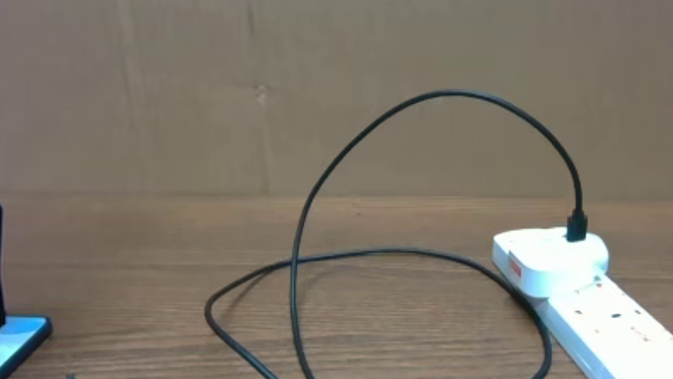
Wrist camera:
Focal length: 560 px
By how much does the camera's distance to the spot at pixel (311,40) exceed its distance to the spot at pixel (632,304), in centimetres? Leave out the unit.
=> 21.8
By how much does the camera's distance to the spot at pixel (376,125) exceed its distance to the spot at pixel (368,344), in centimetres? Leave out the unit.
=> 18.9
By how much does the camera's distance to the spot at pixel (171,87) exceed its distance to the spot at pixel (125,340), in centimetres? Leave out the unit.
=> 20.7
